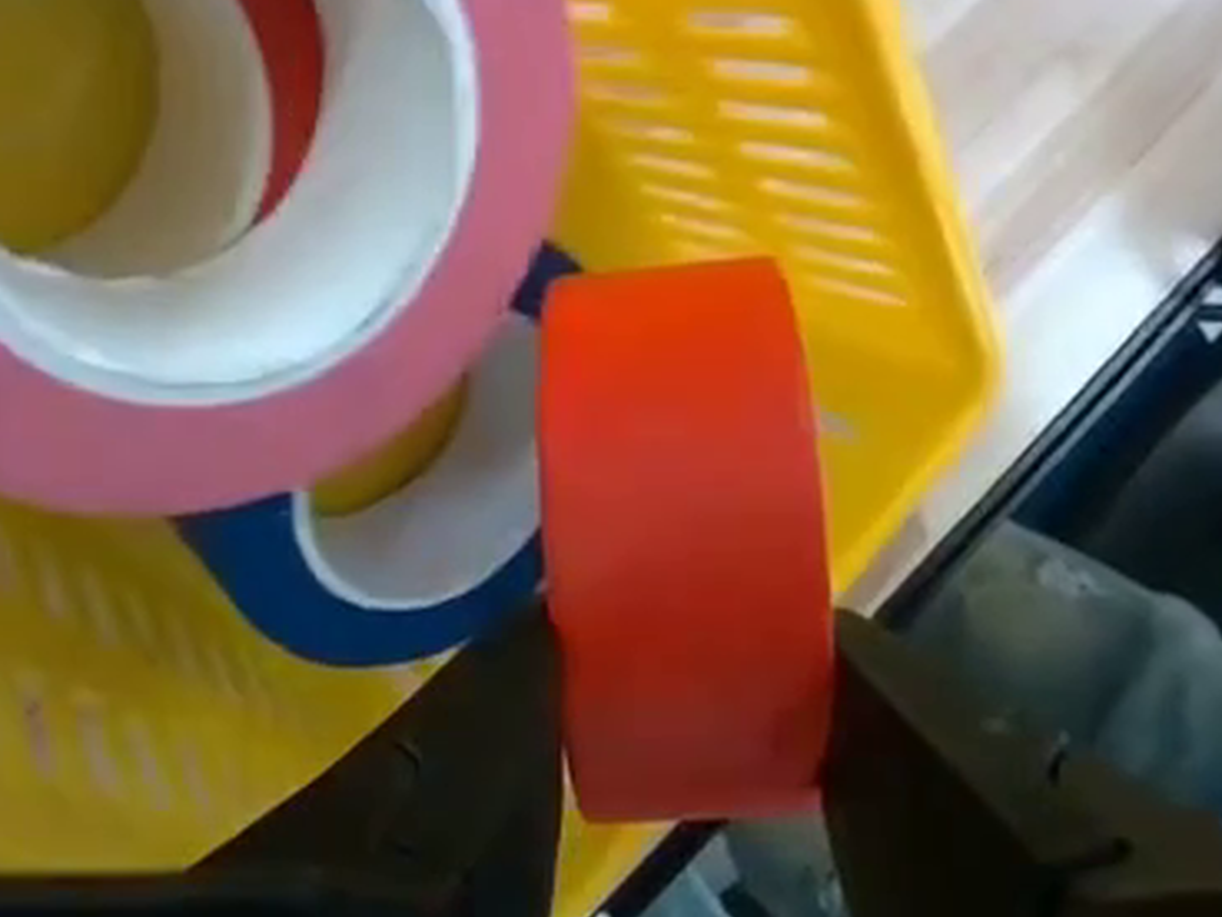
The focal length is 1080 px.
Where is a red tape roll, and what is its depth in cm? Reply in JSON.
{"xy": [689, 579], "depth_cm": 9.3}
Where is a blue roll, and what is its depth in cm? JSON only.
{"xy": [370, 586], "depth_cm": 15.9}
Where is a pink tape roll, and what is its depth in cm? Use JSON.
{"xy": [134, 383], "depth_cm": 8.6}
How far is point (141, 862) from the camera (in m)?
0.109
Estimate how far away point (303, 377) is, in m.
0.094
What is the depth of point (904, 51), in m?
0.120
